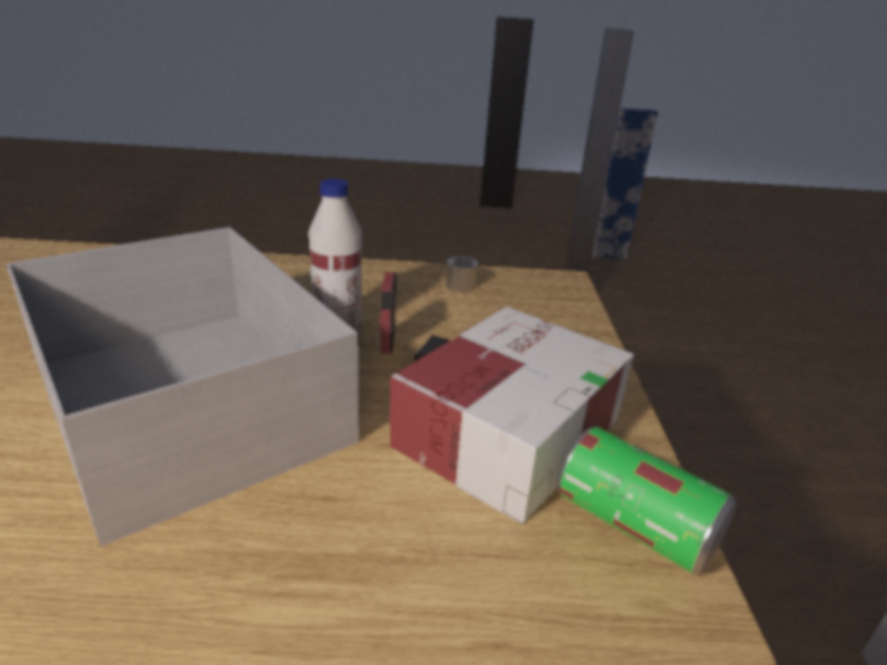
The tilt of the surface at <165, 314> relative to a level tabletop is 90 deg.
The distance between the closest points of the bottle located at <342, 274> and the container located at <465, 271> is 16.4 centimeters.
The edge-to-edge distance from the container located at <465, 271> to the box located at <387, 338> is 15.2 centimeters.
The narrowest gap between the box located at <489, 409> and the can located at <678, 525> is 0.8 centimeters.
